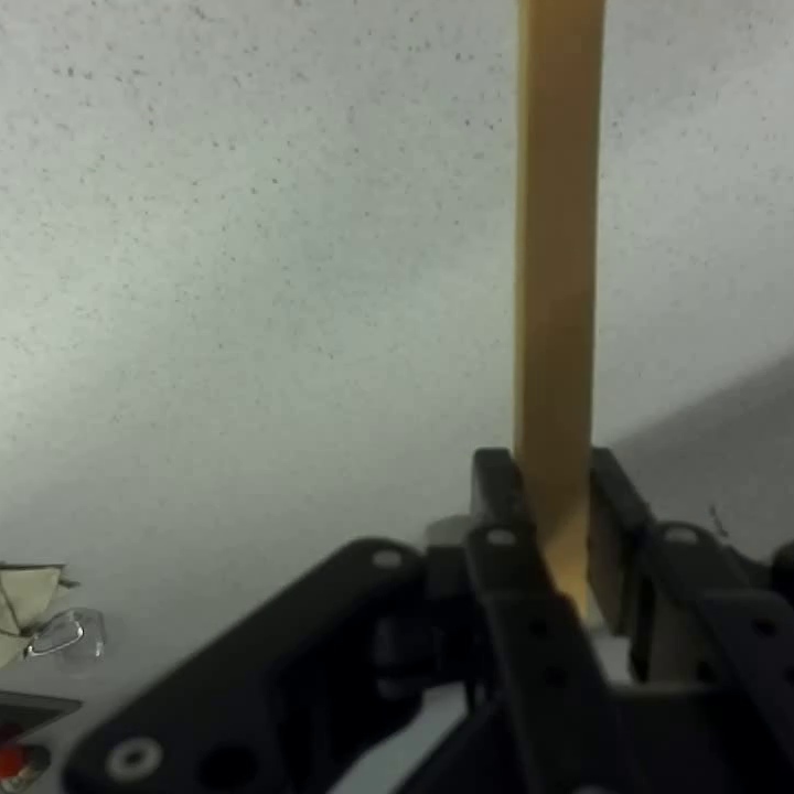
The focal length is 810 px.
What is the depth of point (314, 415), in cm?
48.7
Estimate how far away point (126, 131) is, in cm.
31.2
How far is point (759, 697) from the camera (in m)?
0.086
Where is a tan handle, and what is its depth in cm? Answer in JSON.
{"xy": [560, 220], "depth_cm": 14.1}
